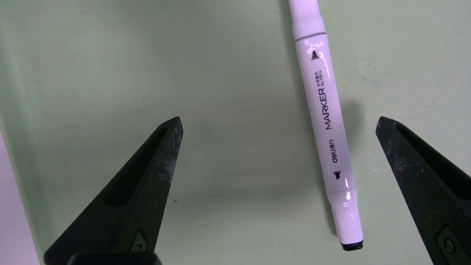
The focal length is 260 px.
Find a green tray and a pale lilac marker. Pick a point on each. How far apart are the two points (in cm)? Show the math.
Green tray: at (162, 66), depth ≈ 15.1 cm
Pale lilac marker: at (325, 106), depth ≈ 13.1 cm
Offset in the image plane ≈ 9.2 cm
Depth offset = 15.1 − 13.1 = 2.0 cm
Total distance = √(offset in the image plane² + depth offset²) = √(9.2² + 2.0²) = 9.4 cm
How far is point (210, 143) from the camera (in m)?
0.156
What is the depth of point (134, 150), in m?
0.160
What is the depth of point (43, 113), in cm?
16.2
